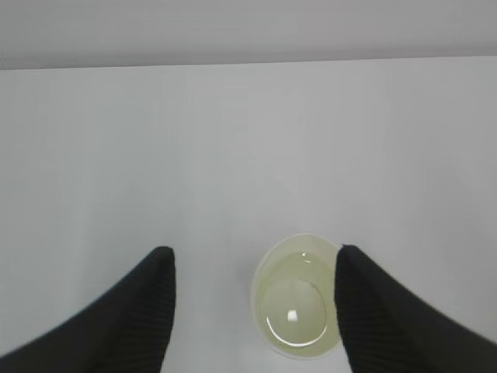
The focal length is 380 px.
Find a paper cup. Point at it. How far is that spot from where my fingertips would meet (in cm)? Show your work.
Where the fingertips would meet: pixel (255, 274), depth ≈ 12.0 cm
Paper cup: pixel (299, 307), depth ≈ 31.3 cm
Ahead = object depth - fingertip depth = 31.3 - 12.0 = 19.3 cm
Right of the fingertips ≈ 3.9 cm
Down from the fingertips ≈ 7.7 cm
Total distance = √(ahead² + right² + down²) = √(19.3² + 3.9² + 7.7²) = 21.1 cm
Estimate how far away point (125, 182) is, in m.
0.382
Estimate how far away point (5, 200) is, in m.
0.368
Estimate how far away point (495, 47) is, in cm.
51.2
